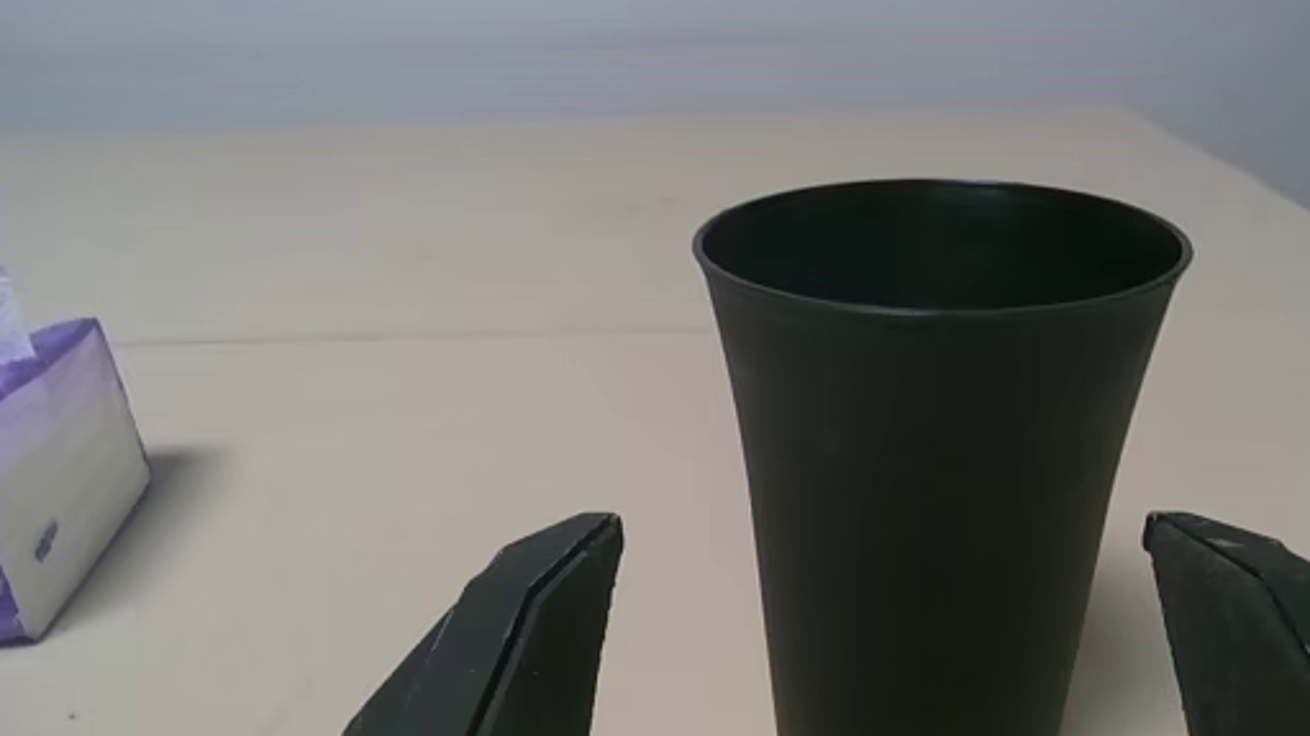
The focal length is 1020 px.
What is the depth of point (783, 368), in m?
0.155
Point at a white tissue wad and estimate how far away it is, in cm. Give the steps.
Position in the image: (60, 465)
Edges: (60, 324), (60, 609)
Size in the image = 609 − 324 = 285 px
Actual size ≈ 8.5 cm
Distance from the camera = focal length × actual size / size in the image = 1020 × 8.5 / 285 = 30.4 cm
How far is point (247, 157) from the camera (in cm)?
86.1
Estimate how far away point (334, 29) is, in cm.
95.6
